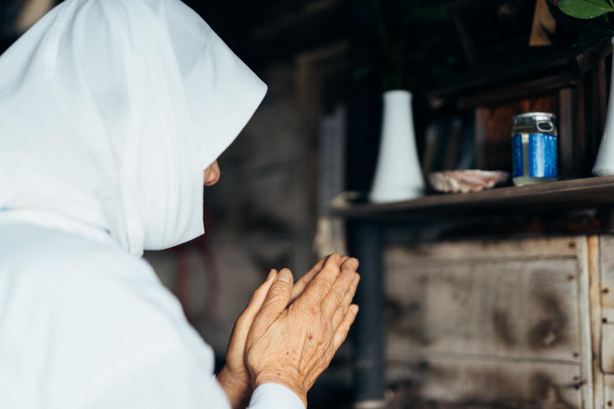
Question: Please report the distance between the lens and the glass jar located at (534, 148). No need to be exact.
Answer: 1.07 metres

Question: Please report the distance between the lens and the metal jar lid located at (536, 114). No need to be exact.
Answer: 1.08 metres

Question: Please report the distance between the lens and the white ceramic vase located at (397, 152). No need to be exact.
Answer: 1.30 metres

